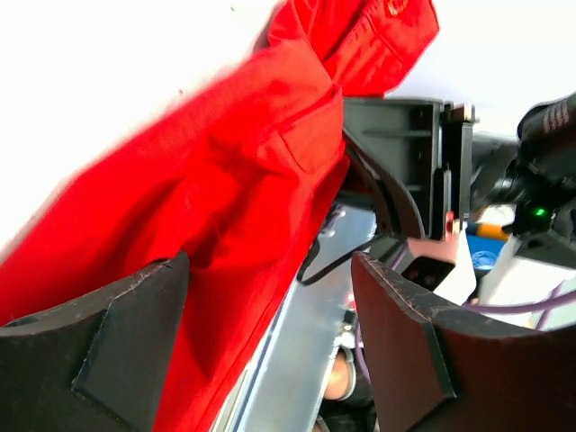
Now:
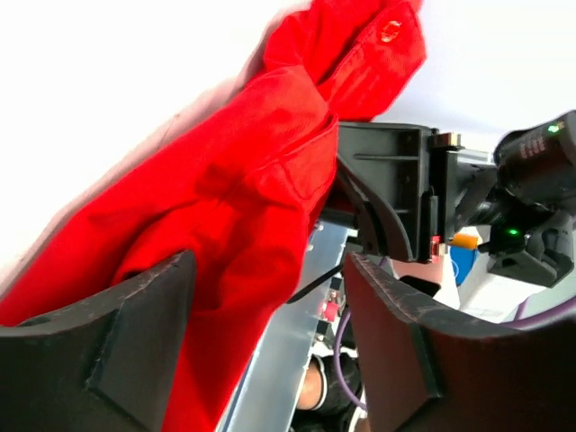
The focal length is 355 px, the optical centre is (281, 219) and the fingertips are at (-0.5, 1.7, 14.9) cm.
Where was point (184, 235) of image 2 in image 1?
[185, 207]
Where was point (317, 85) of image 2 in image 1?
[322, 61]
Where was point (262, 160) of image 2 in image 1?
[260, 131]
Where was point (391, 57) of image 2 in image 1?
[400, 29]
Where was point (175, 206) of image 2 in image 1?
[175, 178]
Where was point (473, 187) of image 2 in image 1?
[491, 163]
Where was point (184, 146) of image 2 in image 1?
[179, 118]
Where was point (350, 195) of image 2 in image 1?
[362, 174]
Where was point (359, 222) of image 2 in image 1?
[374, 203]
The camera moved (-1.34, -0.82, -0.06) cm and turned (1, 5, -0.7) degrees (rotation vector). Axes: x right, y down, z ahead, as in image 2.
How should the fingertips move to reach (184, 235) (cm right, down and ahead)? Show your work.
In image 1: (185, 207)
Lens distortion: small
With the camera's turn undone = (185, 207) rotated by (-1, -5, 0.7) degrees = (151, 212)
Parallax in x = 151 - 184 = -33 px
Pixels from centre = 151 - 281 = -130 px
Depth = (focal length × move right - pixels from centre × move ahead) / parallax = (355 × (-1.34) - (-130) × (-0.06)) / (-33) = (-475.7 - 7.8) / (-33) = -483.5 / (-33) = 14.7 cm
Right of the camera = (x - centre x) × depth / focal length = (184 - 281) × 14.7 / 355 = -4.0 cm
Down from the camera = (y - centre y) × depth / focal length = (235 - 219) × 14.7 / 355 = 0.7 cm
Offset = (right, down, depth) - fingertips = (-4.0, 0.7, 14.7) - (-0.5, 1.7, 14.9) = (-3.5, -1.0, -0.2) cm
Would the fingertips close on that exact spot? maybe
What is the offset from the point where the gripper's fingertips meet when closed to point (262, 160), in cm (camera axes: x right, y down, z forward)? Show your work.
In image 1: (260, 131)
Lens distortion: small
With the camera's turn undone = (260, 131) rotated by (-1, -5, 0.7) degrees = (230, 136)
Parallax in x = 230 - 262 = -32 px
Pixels from centre = 230 - 281 = -51 px
Depth = (focal length × move right - pixels from centre × move ahead) / parallax = (355 × (-1.34) - (-51) × (-0.06)) / (-32) = (-475.7 - 3.06) / (-32) = -478.76 / (-32) = 15.0 cm
Right of the camera = (x - centre x) × depth / focal length = (262 - 281) × 15.0 / 355 = -0.8 cm
Down from the camera = (y - centre y) × depth / focal length = (160 - 219) × 15.0 / 355 = -2.5 cm
Offset = (right, down, depth) - fingertips = (-0.8, -2.5, 15.0) - (-0.5, 1.7, 14.9) = (-0.3, -4.2, 0.1) cm
Would the fingertips close on that exact spot? no
